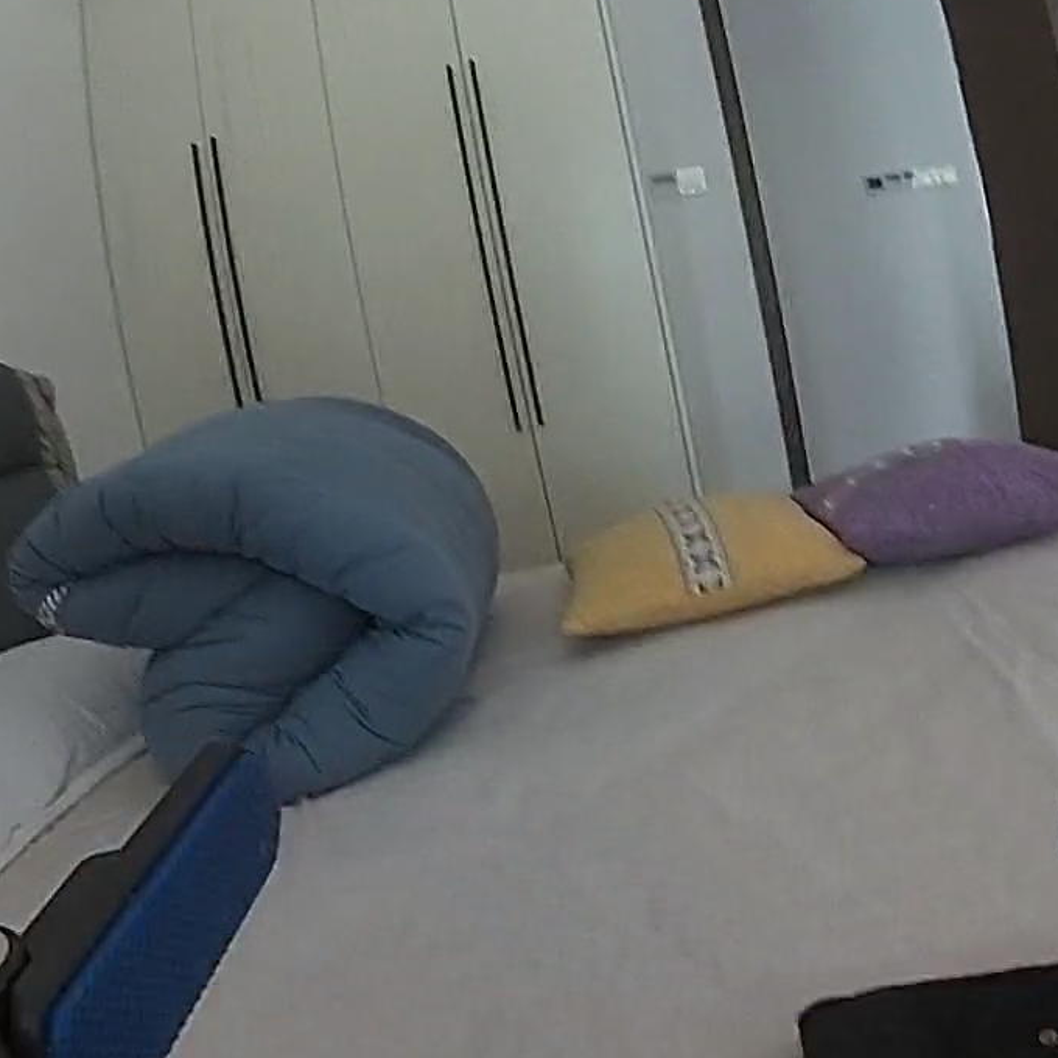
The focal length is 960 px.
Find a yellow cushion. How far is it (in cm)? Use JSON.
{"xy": [680, 560], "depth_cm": 129.9}
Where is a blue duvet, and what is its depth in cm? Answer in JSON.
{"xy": [299, 560], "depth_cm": 96.8}
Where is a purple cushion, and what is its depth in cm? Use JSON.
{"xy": [948, 497], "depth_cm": 127.5}
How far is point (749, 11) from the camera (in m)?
3.405
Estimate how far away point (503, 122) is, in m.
2.325
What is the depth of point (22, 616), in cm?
149.7
